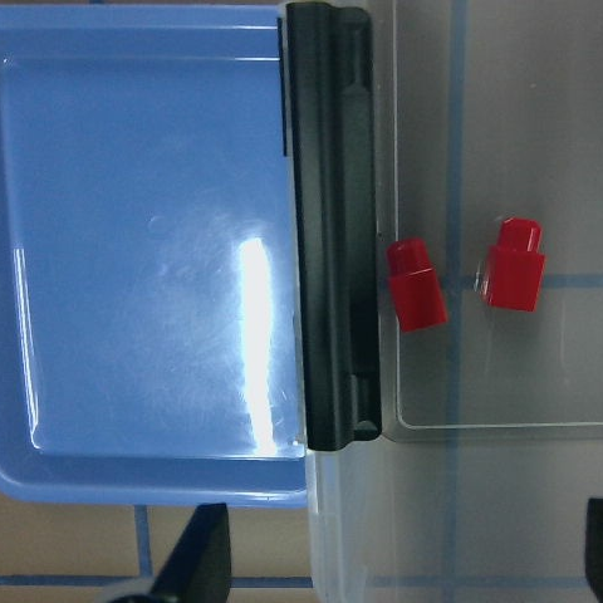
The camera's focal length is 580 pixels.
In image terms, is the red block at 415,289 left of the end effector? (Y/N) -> N
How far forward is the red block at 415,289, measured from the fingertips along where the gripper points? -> 223mm
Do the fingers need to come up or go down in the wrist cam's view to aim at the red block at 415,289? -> Up
